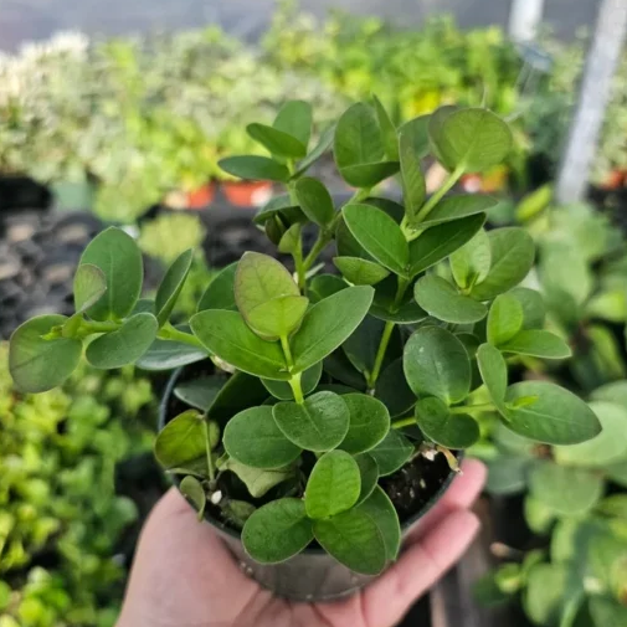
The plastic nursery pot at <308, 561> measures 9.0cm across.
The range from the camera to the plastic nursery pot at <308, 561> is 34.5cm.
